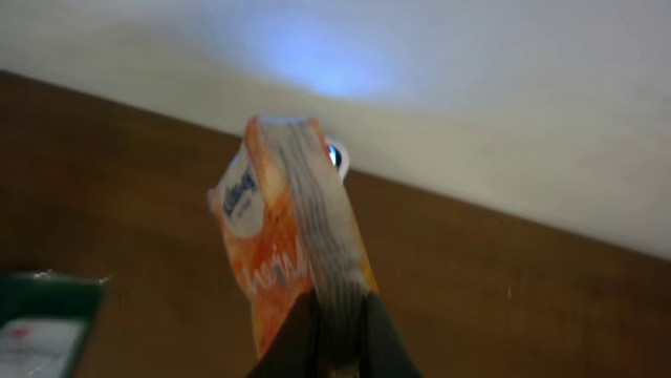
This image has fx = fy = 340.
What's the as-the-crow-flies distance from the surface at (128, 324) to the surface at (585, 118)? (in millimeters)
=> Around 464 mm.
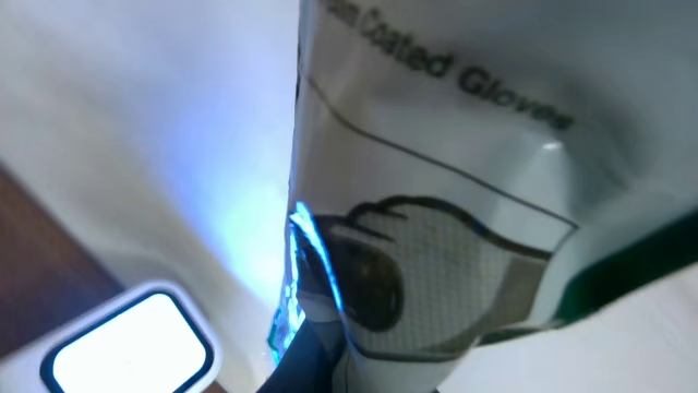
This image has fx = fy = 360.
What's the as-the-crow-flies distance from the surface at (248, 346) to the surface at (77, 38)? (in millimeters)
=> Around 285 mm.
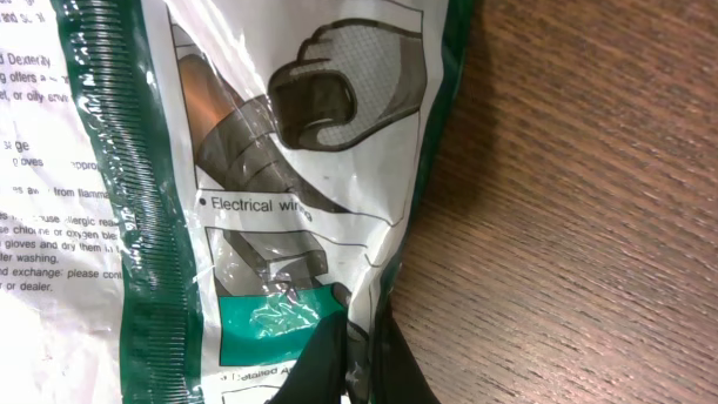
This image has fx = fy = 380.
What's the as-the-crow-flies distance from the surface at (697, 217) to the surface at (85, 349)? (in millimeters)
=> Around 145 mm.
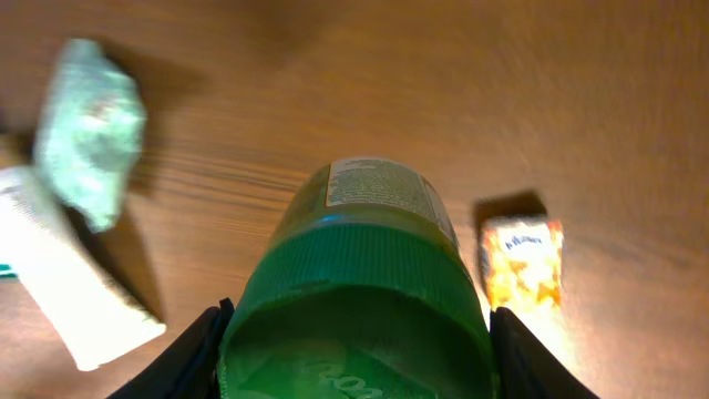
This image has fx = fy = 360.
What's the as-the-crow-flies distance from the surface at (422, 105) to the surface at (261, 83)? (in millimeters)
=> Around 126 mm.
